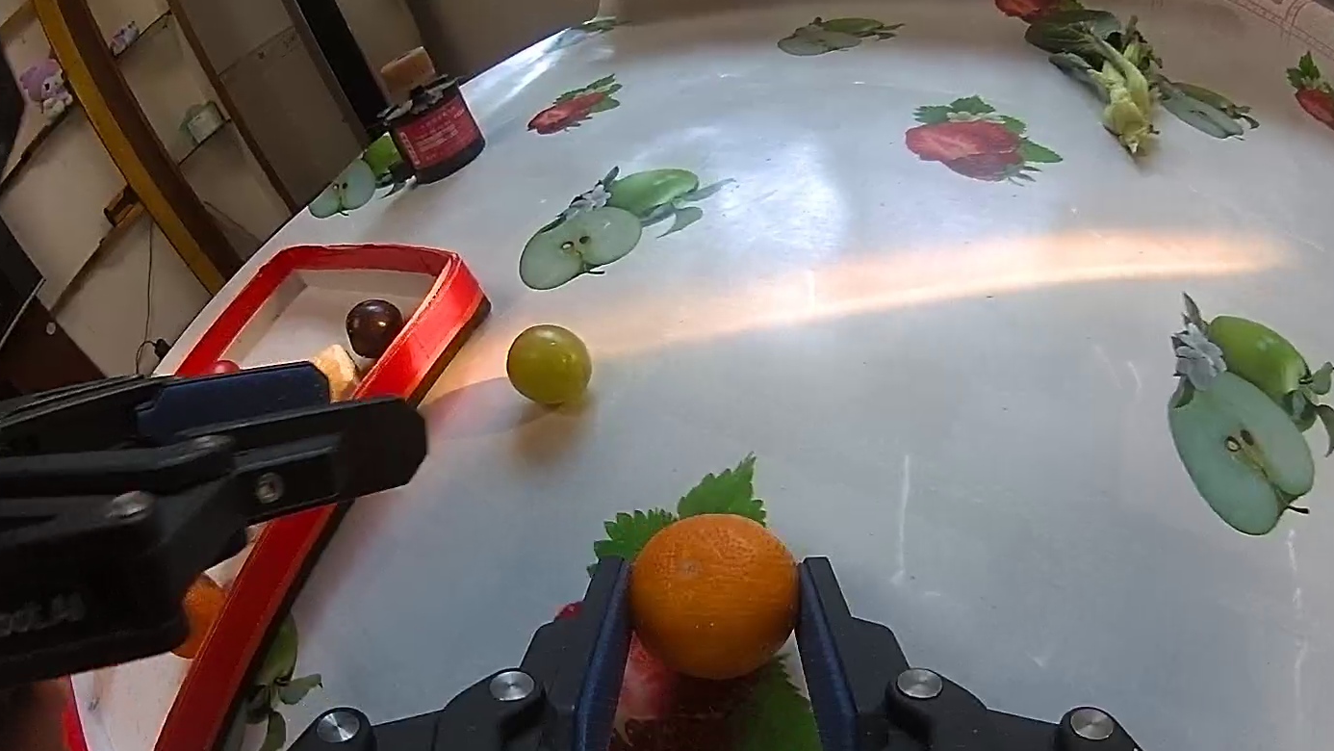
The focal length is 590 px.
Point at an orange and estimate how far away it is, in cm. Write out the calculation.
Pixel: (712, 584)
Edge pixels: (713, 514), (713, 679)
Span in pixels = 679 - 514 = 165 px
Physical span ≈ 3.3 cm
Distance = focal length * physical span / span in pixels = 590 * 3.3 / 165 = 11.8 cm
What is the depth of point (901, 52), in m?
0.323
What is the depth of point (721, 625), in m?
0.105
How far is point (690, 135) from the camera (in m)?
0.293
